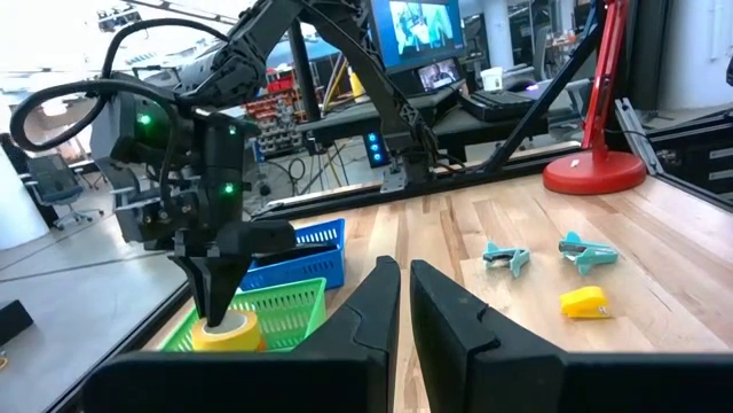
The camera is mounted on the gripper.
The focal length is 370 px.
Prompt: Hey, the gripper's getting a bit close to the small yellow block at column 584, row 303 — which way should it scoot sideways to back off?
Response: left

Prompt: If you use the small yellow block at column 584, row 303 as a reference, is the small yellow tape roll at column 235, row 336 on the left or the right in the photo?
Response: left

Prompt: As seen in this image, should the gripper go down or up to line up with the small yellow tape roll?
Response: down

